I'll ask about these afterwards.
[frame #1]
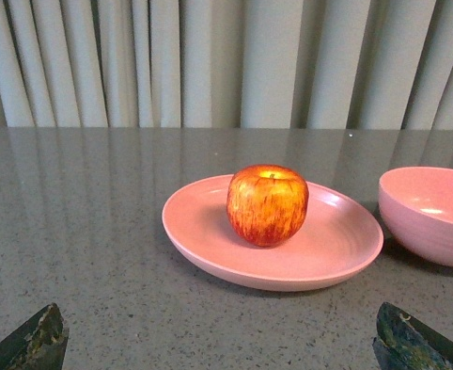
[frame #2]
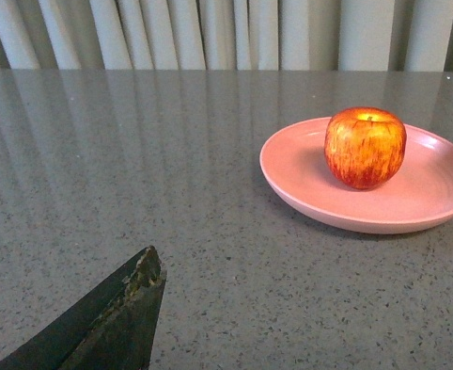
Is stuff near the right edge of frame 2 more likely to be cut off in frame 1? no
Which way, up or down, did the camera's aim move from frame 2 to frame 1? up
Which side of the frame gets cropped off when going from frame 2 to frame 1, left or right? left
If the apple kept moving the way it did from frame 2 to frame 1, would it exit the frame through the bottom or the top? the bottom
